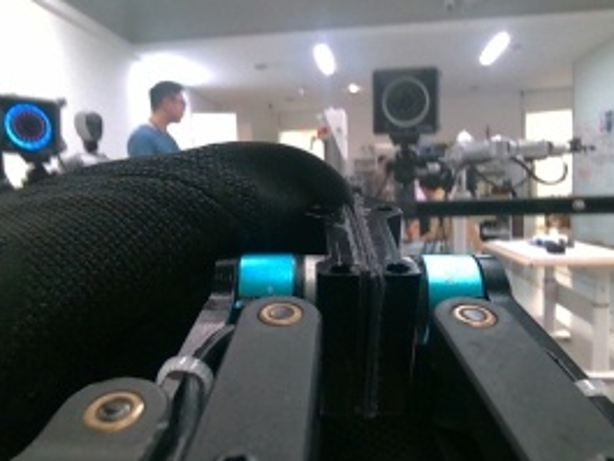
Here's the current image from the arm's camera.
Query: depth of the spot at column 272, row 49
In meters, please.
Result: 5.403 m
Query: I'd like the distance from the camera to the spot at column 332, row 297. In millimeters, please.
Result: 89 mm
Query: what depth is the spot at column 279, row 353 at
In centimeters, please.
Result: 6.8 cm
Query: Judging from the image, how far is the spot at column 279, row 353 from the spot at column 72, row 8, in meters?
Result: 5.200 m
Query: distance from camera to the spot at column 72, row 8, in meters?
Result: 4.412 m
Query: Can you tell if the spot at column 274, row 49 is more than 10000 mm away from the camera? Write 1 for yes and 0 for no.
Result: 0
